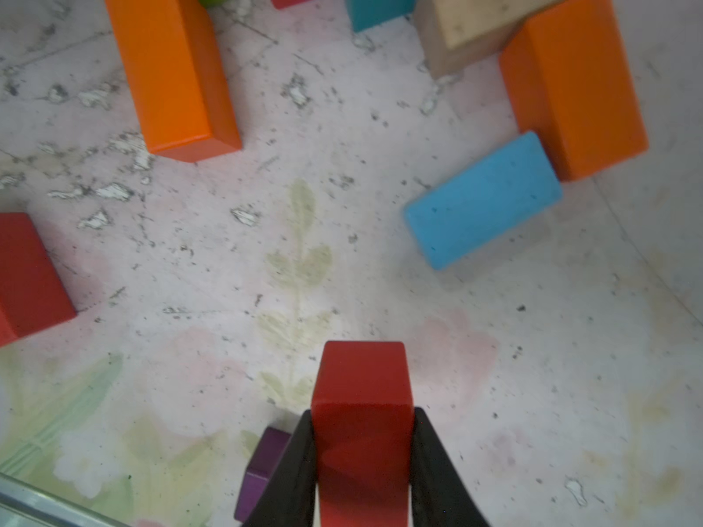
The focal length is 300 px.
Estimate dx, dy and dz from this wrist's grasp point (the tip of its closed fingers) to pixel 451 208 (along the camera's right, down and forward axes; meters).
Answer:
(0.038, -0.070, 0.023)

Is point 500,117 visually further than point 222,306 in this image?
No

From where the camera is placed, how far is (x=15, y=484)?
0.638 feet

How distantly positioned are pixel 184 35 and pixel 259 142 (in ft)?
0.15

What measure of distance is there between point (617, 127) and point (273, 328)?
174 millimetres

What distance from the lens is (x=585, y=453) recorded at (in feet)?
0.53

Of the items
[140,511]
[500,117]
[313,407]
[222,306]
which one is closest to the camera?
[313,407]

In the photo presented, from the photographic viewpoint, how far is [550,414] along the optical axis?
0.16m

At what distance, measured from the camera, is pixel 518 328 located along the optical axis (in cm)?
15.4

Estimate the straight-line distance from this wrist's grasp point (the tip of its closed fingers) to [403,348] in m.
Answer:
0.03

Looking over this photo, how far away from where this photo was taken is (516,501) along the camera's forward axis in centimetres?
17.0

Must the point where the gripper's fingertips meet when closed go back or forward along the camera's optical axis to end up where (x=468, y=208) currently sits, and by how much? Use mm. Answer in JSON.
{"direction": "forward", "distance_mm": 23}

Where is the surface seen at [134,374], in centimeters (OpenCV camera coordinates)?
(-12.6, 6.0, 17.6)

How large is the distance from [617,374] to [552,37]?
156 mm

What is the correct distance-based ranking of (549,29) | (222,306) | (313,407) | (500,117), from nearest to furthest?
(313,407), (549,29), (500,117), (222,306)

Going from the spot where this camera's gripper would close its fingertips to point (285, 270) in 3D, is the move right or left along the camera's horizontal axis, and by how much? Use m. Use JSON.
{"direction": "left", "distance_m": 0.038}

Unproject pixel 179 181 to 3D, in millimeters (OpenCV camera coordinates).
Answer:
(-90, -40, 156)

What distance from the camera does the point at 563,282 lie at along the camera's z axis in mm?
149

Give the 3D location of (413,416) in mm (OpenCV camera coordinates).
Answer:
(17, 40, 84)

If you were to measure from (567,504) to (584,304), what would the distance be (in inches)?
4.34

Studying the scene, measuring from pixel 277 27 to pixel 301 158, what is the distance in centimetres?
5.7

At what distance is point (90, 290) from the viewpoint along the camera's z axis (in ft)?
0.56

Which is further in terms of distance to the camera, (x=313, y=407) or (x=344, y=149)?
(x=344, y=149)

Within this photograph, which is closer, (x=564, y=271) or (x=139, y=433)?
(x=564, y=271)

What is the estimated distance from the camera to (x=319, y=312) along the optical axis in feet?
0.53

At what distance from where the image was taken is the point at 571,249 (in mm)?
146

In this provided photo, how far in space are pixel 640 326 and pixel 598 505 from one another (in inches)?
3.92
